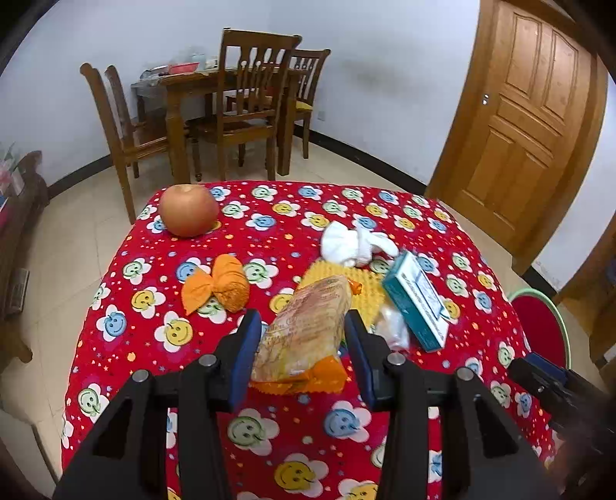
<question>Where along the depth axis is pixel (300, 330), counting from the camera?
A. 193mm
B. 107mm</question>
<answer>B. 107mm</answer>
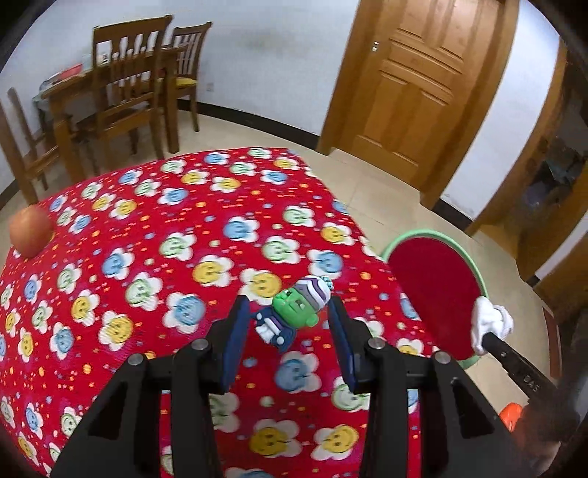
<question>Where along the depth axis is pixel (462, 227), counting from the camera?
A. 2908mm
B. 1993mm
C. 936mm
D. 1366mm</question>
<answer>D. 1366mm</answer>
